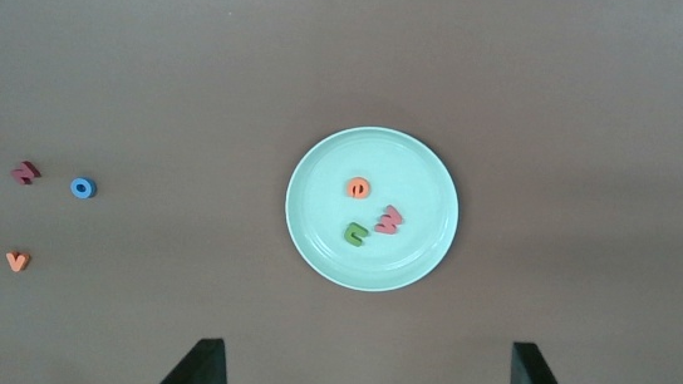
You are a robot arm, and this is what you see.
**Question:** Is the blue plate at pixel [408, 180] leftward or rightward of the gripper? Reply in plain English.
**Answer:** Going by the photo, right.

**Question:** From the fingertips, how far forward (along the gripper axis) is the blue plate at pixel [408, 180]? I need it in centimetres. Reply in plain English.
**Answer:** Roughly 40.5cm.

